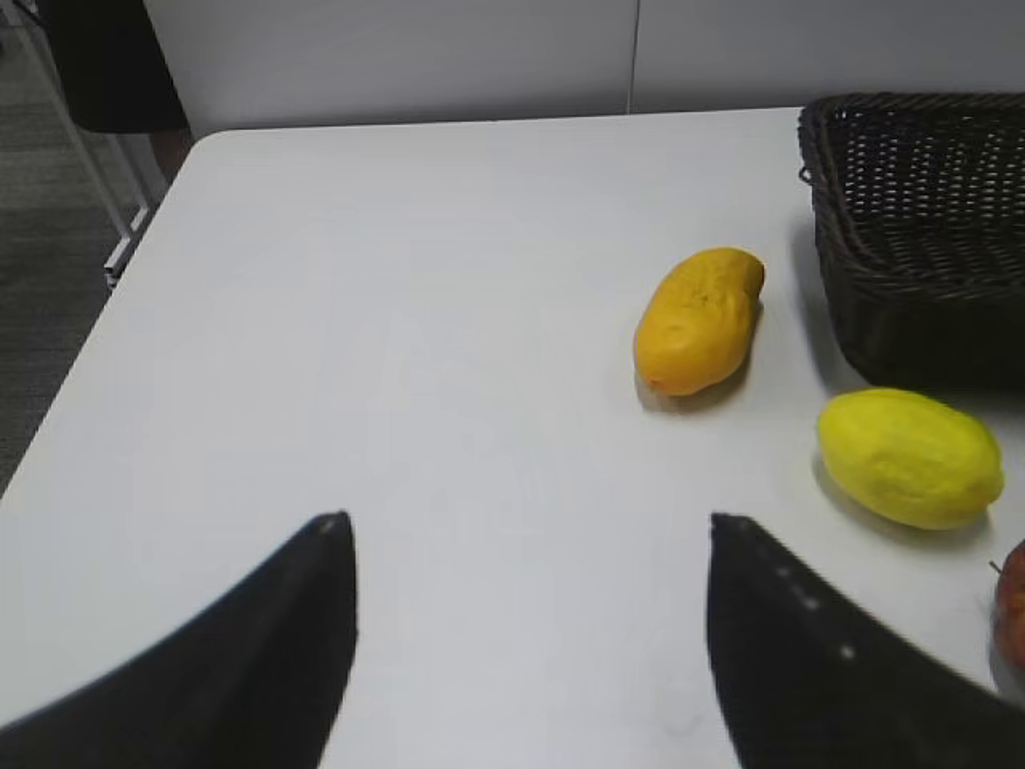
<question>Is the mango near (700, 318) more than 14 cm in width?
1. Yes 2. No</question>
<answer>2.</answer>
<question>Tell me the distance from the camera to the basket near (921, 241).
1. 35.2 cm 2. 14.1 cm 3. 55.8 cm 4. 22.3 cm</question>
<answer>3.</answer>
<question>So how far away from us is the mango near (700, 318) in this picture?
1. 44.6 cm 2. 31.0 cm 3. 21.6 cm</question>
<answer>1.</answer>
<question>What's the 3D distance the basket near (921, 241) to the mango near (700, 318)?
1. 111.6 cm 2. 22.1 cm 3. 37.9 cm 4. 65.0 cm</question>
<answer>2.</answer>
